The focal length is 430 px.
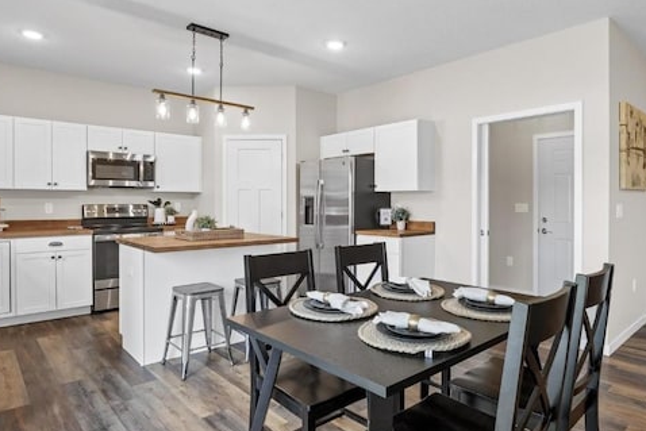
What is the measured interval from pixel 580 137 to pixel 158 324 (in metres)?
3.62

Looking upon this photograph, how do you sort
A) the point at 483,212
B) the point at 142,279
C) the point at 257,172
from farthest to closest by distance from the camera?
the point at 257,172
the point at 483,212
the point at 142,279

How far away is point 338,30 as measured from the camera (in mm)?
3554

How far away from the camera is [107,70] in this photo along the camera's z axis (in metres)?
4.64

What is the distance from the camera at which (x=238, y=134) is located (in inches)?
208

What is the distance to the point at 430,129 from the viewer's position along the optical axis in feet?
14.7

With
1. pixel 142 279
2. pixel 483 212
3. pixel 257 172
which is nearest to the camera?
pixel 142 279

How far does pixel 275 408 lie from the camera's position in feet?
8.16

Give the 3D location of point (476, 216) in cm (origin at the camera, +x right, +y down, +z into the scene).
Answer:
(149, 1, 416)

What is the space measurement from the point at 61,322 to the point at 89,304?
0.95 ft

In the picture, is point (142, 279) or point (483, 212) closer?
point (142, 279)

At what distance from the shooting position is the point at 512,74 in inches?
152

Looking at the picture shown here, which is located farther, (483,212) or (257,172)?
(257,172)

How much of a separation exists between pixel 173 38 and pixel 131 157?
182 centimetres

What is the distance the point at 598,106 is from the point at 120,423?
393 cm

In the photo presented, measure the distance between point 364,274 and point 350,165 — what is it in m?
1.21

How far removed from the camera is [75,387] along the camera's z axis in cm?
278

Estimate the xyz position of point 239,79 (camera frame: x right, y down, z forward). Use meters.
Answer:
(-0.96, -1.58, 4.94)

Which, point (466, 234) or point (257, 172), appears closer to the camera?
point (466, 234)

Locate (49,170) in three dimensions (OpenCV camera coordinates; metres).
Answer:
(-2.87, -0.47, 4.51)

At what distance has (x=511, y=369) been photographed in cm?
106

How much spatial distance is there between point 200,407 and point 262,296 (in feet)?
2.77

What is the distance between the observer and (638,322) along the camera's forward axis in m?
4.02
